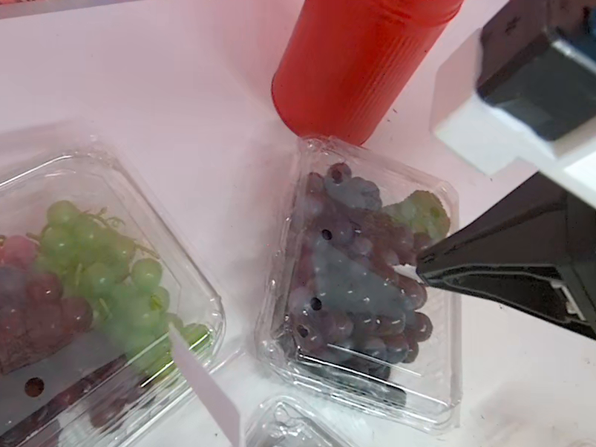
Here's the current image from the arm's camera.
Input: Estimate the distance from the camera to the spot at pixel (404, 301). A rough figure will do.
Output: The distance between the lens and the spot at pixel (404, 301) is 319 millimetres.
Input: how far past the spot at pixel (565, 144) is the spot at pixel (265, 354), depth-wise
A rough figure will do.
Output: With the spot at pixel (565, 144) set to zero depth, the spot at pixel (265, 354) sits at 163 millimetres.
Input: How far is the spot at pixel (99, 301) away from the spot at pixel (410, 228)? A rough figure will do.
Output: In the real scene, the spot at pixel (99, 301) and the spot at pixel (410, 228) are separated by 214 millimetres, point to point.
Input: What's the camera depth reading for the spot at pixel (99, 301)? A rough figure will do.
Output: The depth of the spot at pixel (99, 301) is 271 millimetres.
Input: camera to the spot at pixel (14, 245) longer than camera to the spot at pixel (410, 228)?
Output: no
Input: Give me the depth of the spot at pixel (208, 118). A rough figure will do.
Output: The depth at the spot at pixel (208, 118) is 424 millimetres.
